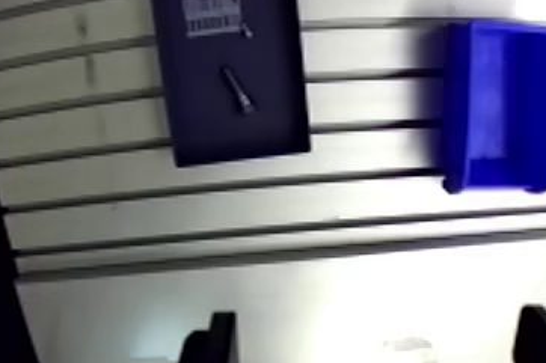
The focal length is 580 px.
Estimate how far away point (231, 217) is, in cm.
57.6
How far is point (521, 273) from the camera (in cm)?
60.6
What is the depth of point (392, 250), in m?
0.588
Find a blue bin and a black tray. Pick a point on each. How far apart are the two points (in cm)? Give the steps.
Blue bin: pixel (507, 57), depth ≈ 51.5 cm
Black tray: pixel (219, 134), depth ≈ 53.4 cm
Difference in the image plane ≈ 29.3 cm
Depth difference = 53.4 - 51.5 = 1.9 cm
Total distance = √(difference in the image plane² + depth difference²) = √(29.3² + 1.9²) = 29.4 cm
